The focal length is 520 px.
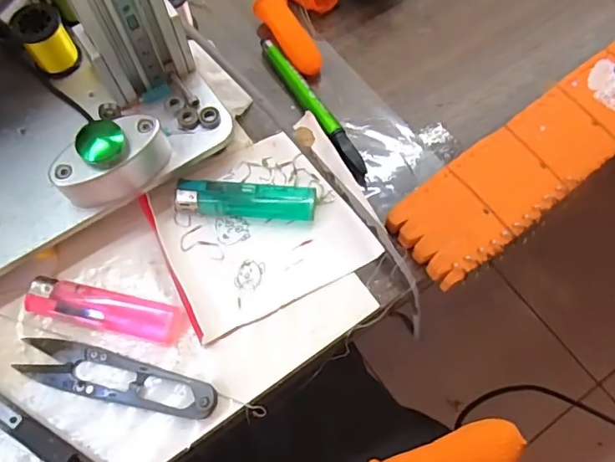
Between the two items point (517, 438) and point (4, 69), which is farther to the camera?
point (4, 69)

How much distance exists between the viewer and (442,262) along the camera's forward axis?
0.269 metres

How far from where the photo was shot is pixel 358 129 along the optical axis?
0.316 m

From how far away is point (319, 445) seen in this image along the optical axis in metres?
0.367

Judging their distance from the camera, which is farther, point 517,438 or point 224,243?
point 224,243

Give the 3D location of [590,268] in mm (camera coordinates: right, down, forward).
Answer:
(536, 71, 988)

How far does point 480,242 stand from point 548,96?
10.5 cm

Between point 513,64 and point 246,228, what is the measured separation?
199mm

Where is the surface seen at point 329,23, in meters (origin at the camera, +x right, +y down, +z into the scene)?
(0.015, -0.138, 0.347)

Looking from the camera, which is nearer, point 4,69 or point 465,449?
point 465,449

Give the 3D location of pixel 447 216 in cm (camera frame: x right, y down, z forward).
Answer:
(7.4, -0.8, 27.7)

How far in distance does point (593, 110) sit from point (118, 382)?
0.990 ft

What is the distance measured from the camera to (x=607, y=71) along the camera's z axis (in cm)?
31.2

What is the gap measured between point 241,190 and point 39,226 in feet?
0.348

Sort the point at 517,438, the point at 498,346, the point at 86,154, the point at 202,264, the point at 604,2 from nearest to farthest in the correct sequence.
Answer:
the point at 517,438 → the point at 86,154 → the point at 202,264 → the point at 604,2 → the point at 498,346

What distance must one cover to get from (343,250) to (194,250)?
82 millimetres

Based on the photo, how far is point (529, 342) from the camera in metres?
0.942

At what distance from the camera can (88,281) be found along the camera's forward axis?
0.909 feet

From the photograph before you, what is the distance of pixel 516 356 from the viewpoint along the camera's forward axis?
934mm

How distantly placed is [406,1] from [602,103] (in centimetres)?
14.2

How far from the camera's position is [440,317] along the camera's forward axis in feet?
3.090

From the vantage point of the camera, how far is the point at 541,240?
3.308 feet

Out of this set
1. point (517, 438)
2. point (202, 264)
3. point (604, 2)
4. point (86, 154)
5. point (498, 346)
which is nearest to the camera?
point (517, 438)
